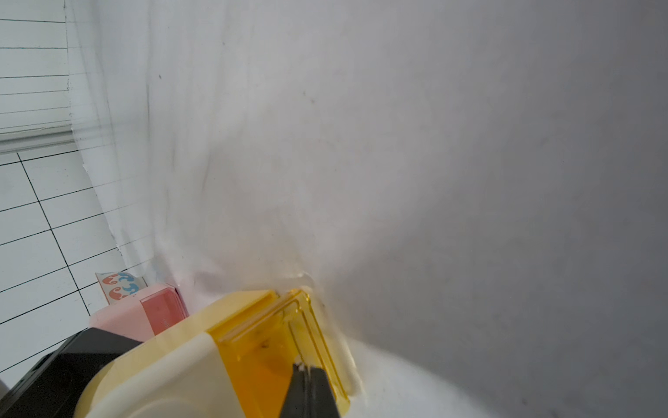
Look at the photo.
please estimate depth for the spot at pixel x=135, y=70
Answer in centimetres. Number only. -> 17.4
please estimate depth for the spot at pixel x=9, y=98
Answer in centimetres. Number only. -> 43.0
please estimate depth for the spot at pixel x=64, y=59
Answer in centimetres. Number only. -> 39.0
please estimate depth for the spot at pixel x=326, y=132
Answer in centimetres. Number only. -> 7.9
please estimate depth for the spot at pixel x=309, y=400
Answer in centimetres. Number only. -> 7.7
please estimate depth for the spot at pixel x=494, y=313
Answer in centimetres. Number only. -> 6.5
